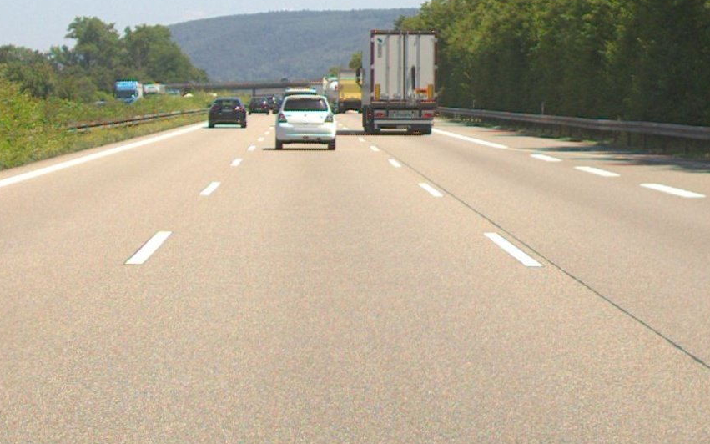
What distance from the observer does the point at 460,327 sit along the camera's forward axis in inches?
750

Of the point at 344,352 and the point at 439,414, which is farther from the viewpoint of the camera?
the point at 344,352

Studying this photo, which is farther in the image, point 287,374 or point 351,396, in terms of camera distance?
point 287,374

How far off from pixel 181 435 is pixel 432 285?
1016cm

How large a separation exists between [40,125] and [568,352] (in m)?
44.2

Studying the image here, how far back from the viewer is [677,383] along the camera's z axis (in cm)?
1530

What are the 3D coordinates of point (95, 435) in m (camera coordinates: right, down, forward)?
(-1.17, 0.95, 12.89)

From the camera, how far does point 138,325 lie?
62.4 ft

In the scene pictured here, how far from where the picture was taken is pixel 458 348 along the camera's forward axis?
17.4 metres

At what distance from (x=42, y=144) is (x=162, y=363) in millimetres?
44873

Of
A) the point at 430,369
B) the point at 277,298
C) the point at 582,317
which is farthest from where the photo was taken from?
the point at 277,298

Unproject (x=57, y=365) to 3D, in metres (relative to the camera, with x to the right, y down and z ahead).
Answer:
(-1.65, 0.79, 15.97)

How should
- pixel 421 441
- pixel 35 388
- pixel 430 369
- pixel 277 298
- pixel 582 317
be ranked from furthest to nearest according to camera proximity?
pixel 277 298 → pixel 582 317 → pixel 430 369 → pixel 35 388 → pixel 421 441

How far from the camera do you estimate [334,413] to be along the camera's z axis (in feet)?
45.3

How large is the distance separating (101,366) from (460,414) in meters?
2.98

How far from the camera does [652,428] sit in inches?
519

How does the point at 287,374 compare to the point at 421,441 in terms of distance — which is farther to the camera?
the point at 287,374

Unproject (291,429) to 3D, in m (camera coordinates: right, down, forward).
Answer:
(-0.29, 0.93, 13.01)

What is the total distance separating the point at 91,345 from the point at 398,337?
2075 mm

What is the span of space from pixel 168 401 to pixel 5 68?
54820mm

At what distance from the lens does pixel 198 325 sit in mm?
18949

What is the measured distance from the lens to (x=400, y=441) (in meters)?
12.7

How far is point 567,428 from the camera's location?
518 inches
